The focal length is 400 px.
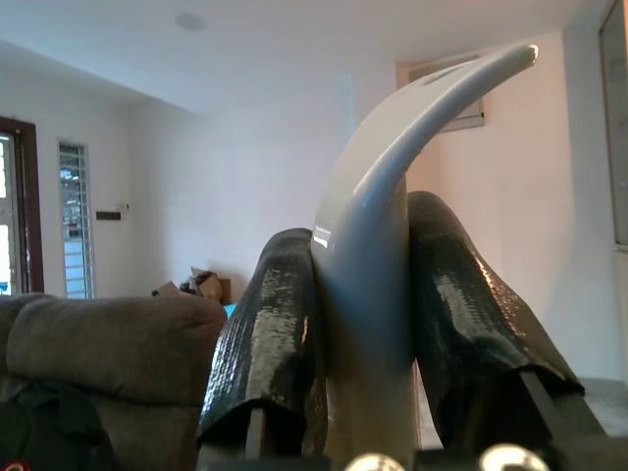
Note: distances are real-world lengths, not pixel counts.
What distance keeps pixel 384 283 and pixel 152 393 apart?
956mm

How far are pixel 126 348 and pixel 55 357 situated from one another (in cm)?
20.9

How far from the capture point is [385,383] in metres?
0.08

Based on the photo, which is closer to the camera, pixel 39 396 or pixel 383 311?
pixel 383 311

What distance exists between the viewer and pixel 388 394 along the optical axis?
0.08 metres

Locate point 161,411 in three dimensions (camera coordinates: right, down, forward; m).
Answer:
(-0.334, 0.395, 0.883)

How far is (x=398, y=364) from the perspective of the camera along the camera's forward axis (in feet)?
0.27

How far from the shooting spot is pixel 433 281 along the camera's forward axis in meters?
0.07

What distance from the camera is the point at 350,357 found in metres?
0.08

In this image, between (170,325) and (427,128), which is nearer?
(427,128)

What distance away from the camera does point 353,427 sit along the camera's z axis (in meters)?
0.08

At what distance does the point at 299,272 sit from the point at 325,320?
0.034ft

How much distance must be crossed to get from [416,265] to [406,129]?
0.03 metres

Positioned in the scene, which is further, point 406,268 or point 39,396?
point 39,396

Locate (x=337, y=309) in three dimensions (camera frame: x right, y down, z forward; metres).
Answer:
(0.005, 0.014, 0.073)

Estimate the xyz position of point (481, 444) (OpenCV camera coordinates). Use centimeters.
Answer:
(3.7, 4.6, 8.7)

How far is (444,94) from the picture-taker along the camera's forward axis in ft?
0.22

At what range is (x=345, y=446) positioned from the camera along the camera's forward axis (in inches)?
3.22

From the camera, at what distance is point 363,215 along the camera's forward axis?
0.221ft

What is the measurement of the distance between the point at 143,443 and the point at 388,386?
0.97m

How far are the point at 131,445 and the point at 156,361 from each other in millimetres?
180
